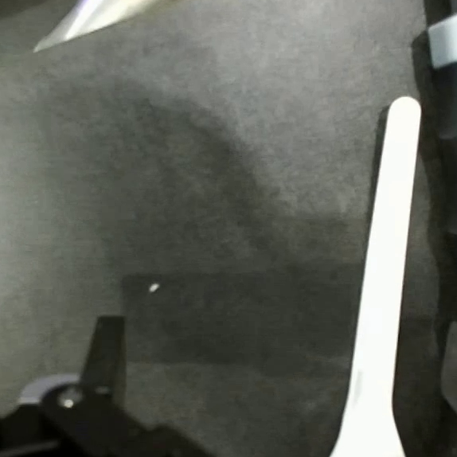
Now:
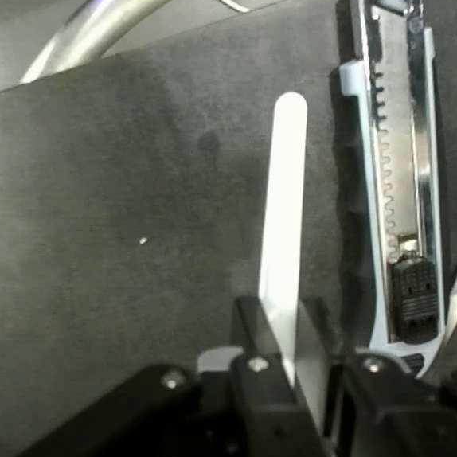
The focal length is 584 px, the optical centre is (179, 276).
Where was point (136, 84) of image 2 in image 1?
[139, 67]
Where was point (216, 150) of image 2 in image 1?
[254, 155]
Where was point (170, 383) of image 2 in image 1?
on the gripper
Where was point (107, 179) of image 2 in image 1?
[102, 202]
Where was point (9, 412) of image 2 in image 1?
out of view
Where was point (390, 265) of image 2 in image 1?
out of view
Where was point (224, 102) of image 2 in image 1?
[263, 88]
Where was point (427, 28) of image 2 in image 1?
out of view
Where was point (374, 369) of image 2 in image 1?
on the gripper
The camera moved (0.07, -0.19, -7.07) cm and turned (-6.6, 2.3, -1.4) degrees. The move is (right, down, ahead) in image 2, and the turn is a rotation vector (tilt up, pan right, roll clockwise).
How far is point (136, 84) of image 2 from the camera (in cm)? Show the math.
Match in image 1: (139, 67)
Lens distortion: small
Corrected for the turn = (139, 67) rotated by (6.6, -2.3, 1.4) degrees = (119, -15)
Disparity in y = -15 - 84 = -99 px
Pixels from centre = -15 - 276 = -291 px
Depth = (focal length · move down - pixels from centre · move ahead) / disparity = (584 · (-0.19) - (-291) · (-7.07)) / (-99) = (-110.96 - 2057.37) / (-99) = -2168.33 / (-99) = 21.9 cm
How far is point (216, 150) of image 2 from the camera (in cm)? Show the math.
Match in image 1: (254, 155)
Lens distortion: small
Corrected for the turn = (254, 155) rotated by (6.6, -2.3, 1.4) degrees = (236, 85)
Disparity in y = 85 - 150 = -65 px
Pixels from centre = 85 - 276 = -191 px
Depth = (focal length · move down - pixels from centre · move ahead) / disparity = (584 · (-0.19) - (-191) · (-7.07)) / (-65) = (-110.96 - 1350.37) / (-65) = -1461.33 / (-65) = 22.5 cm
